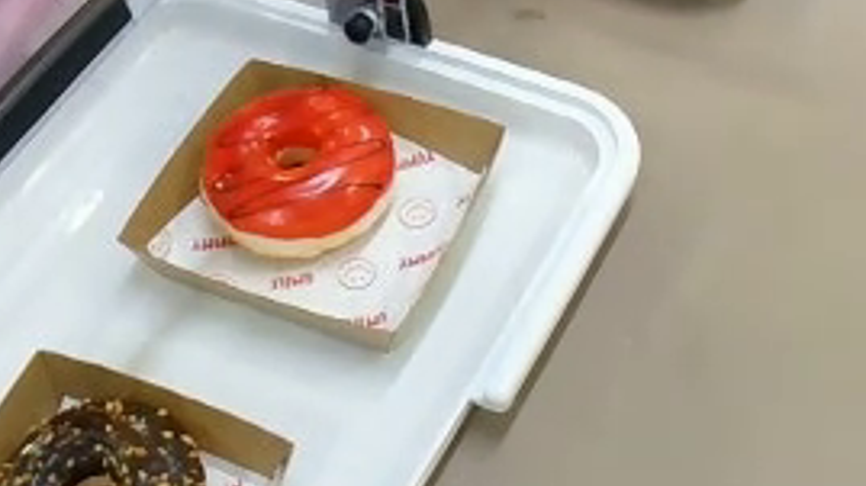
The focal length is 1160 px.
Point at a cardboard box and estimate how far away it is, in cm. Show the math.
Location: (455, 136)
Opposite edges: (179, 149), (454, 240)
Span in pixels = sqrt((454 - 179)**2 + (240 - 149)**2) = 290 px
Real span ~ 14.1 cm
Distance from the camera = focal length * real span / span in pixels = 1160 * 14.1 / 290 = 56.4 cm
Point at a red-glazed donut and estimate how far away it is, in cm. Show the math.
Location: (297, 168)
Opposite edges: (204, 170), (394, 170)
Span in pixels = 394 - 204 = 190 px
Real span ~ 8.8 cm
Distance from the camera = focal length * real span / span in pixels = 1160 * 8.8 / 190 = 53.7 cm
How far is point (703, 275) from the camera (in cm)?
51.9
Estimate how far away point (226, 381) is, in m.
0.513
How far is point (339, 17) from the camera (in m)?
0.570
